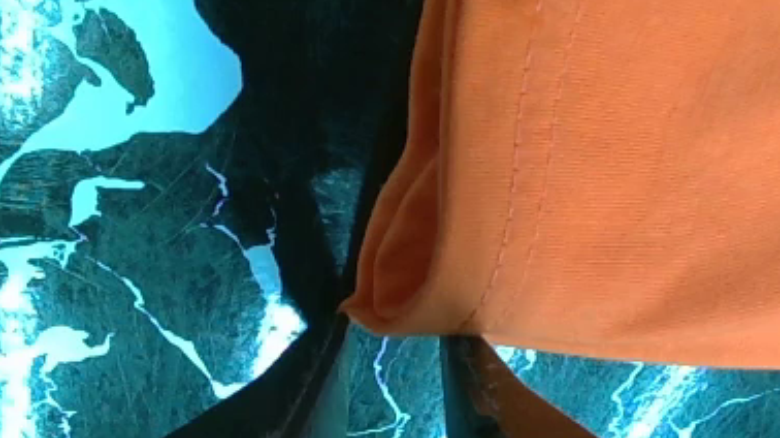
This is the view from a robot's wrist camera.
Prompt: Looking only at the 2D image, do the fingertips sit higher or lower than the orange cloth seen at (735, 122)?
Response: The fingertips are lower in the 2D image.

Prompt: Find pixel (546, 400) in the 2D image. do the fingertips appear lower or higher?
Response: In the 2D image, the fingertips appear higher than pixel (546, 400).

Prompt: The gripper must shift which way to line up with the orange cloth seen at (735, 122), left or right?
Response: In this image, the orange cloth seen at (735, 122) sits on the gripper's right.

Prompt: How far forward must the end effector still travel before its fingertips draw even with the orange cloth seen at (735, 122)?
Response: To be level with the orange cloth seen at (735, 122), the gripper must still advance 18 millimetres.

